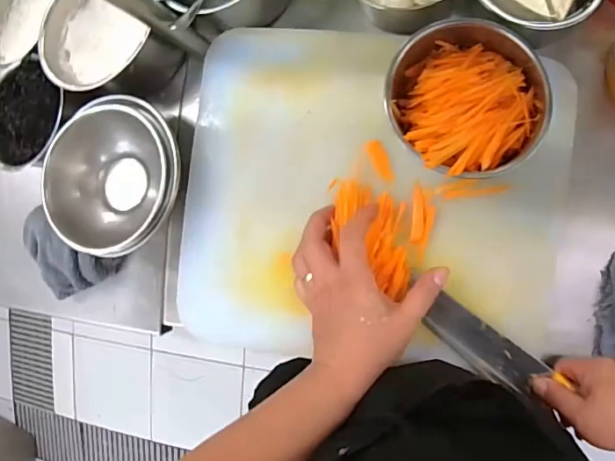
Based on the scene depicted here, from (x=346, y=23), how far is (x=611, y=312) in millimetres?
422

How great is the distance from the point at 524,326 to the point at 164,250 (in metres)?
0.41

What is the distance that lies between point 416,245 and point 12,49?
0.59 meters

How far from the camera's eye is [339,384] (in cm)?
46.4

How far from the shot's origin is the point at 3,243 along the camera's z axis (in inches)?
27.46

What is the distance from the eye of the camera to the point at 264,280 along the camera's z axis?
57.0 cm

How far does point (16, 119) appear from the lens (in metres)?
0.57

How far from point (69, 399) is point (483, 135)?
1642 mm

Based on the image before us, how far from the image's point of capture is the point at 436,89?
45.0cm

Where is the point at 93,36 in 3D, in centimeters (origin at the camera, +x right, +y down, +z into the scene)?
(-26.8, -24.6, 60.9)

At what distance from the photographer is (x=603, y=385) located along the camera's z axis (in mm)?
432

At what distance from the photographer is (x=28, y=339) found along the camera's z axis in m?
1.65

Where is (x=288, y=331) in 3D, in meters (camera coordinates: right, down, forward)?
(-0.021, 0.108, 0.574)

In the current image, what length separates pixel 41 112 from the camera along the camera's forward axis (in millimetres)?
568

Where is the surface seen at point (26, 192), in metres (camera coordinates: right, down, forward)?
(-0.386, -0.062, 0.673)

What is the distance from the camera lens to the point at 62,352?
64.29 inches
